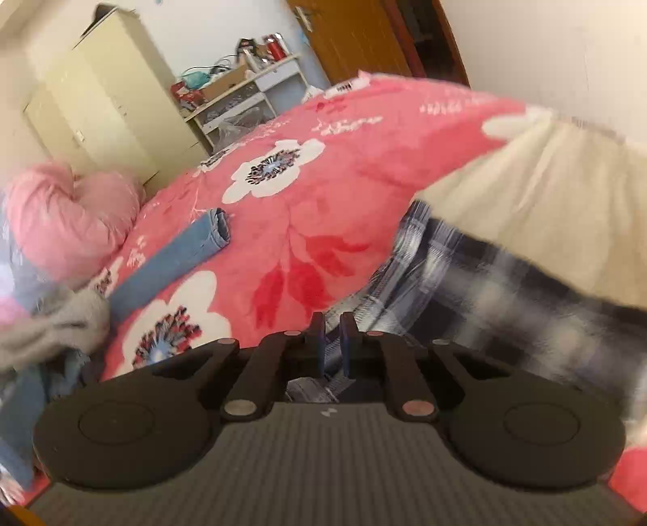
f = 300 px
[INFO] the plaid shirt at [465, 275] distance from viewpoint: 0.17 metres
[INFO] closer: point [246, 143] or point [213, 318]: point [213, 318]
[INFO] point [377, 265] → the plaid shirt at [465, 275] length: 0.08 metres
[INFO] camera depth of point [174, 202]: 0.73 metres
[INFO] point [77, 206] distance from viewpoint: 0.65 metres
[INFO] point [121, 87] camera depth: 1.37 metres
